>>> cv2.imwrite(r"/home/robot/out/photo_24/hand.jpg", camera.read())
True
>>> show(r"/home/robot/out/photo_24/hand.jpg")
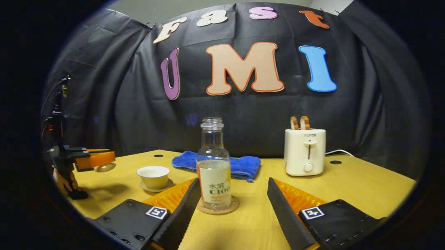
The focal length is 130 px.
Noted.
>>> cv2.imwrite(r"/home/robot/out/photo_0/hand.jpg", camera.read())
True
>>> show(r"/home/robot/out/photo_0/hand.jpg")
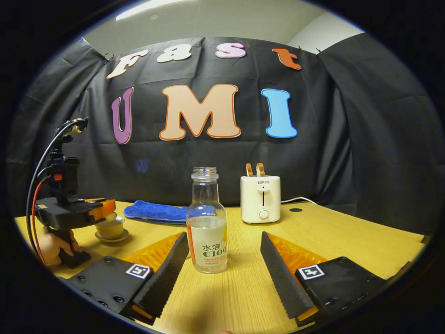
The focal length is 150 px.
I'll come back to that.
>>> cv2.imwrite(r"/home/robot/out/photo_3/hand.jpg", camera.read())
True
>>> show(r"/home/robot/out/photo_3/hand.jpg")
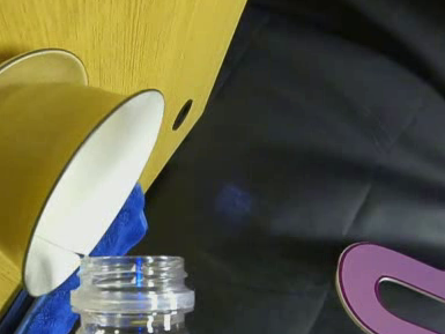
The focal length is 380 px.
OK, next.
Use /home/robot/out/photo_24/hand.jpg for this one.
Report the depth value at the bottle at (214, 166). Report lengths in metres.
From where the picture was taken, the bottle at (214, 166) is about 0.21 m away.
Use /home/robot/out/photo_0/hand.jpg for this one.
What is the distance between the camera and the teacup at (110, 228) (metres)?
From the lens, the teacup at (110, 228) is about 0.24 m away.
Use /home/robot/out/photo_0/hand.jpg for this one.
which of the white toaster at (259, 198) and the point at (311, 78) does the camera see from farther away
Out of the white toaster at (259, 198) and the point at (311, 78), the one further from the camera is the point at (311, 78).
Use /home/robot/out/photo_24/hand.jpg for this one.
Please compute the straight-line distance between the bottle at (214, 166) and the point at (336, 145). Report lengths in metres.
The estimated distance from the point at (336, 145) to the bottle at (214, 166) is 0.62 m.
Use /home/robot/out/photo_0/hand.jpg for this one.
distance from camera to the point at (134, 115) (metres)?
The point at (134, 115) appears at a camera distance of 0.64 m.
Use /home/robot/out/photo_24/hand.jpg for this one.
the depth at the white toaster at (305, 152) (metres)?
Measured from the camera, the white toaster at (305, 152) is 0.32 m away.
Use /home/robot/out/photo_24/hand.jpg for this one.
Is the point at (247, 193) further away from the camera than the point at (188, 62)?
no
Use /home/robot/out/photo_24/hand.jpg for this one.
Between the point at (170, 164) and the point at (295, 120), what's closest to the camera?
The nearer to the camera, of the point at (170, 164) and the point at (295, 120), is the point at (295, 120).
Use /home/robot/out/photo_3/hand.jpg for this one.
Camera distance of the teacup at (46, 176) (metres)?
The depth of the teacup at (46, 176) is 0.10 m.
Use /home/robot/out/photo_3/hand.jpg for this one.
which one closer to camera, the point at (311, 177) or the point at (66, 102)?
Of the point at (311, 177) and the point at (66, 102), the lower depth value goes to the point at (66, 102).
